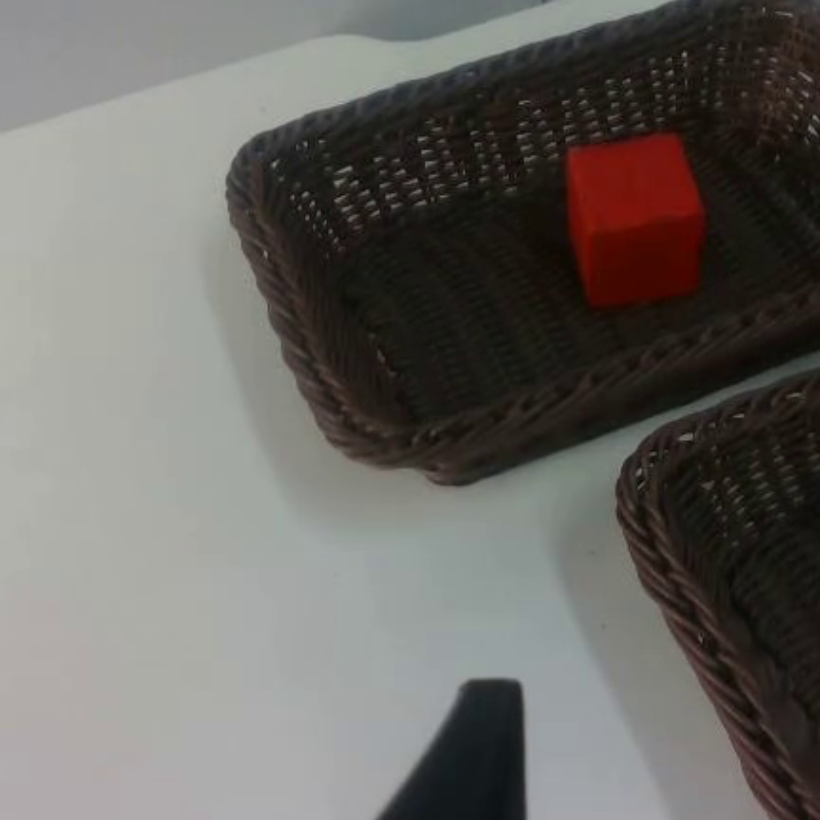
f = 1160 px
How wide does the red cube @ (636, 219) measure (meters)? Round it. Around 0.06 m, I'd say.
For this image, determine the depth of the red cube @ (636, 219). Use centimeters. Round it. It's roughly 47 cm from the lens.
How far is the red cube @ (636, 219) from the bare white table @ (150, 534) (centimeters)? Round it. Somewhere around 24 cm.
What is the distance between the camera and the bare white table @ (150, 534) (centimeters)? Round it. It's 48 cm away.
